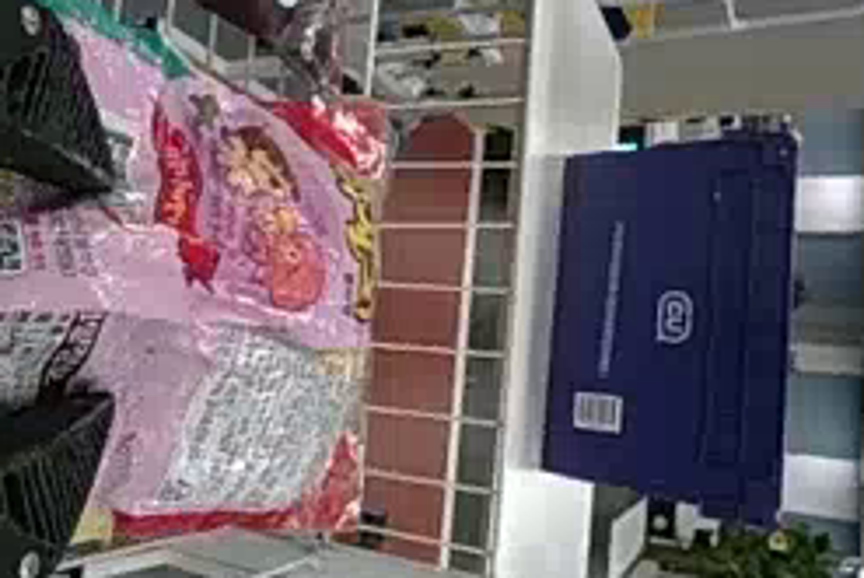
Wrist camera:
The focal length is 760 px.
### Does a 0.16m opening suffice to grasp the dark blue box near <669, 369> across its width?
No

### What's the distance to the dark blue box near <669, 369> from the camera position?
Approx. 1.075m

